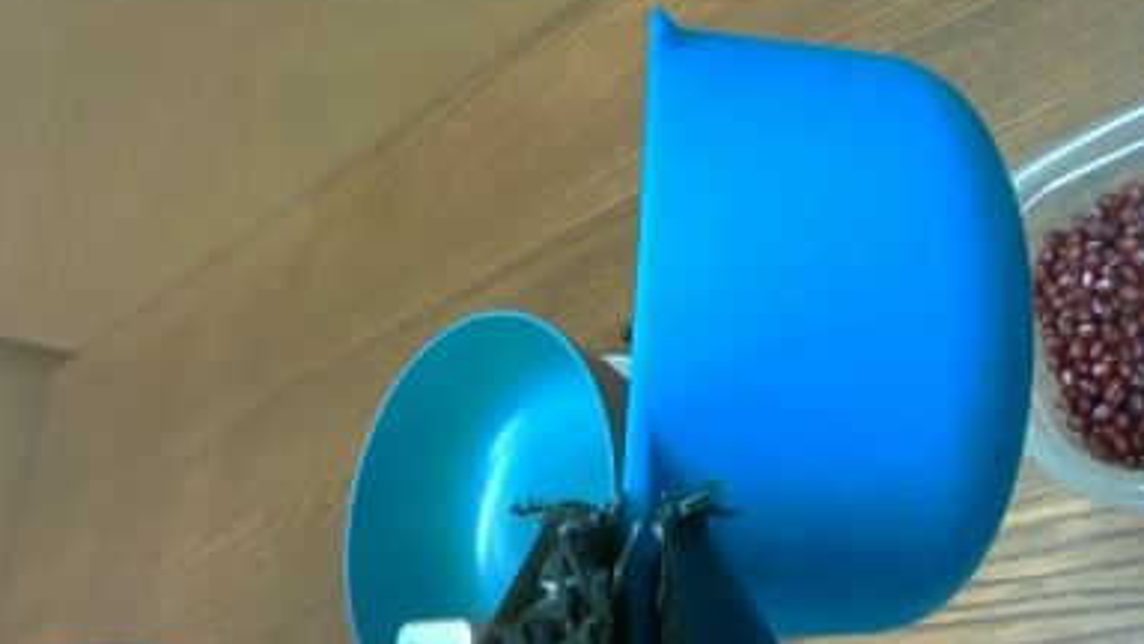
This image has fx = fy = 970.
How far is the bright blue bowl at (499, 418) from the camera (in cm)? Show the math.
Actual size ≈ 14.8 cm
Opposite edges: (347, 589), (585, 356)
Size in pixels = √((585 - 347)² + (589 - 356)²) = 333 px
Distance = focal length · actual size / size in pixels = 970 · 14.8 / 333 = 43.1 cm
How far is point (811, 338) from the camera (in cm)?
9.4
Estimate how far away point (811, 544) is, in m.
0.092
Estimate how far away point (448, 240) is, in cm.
64.3
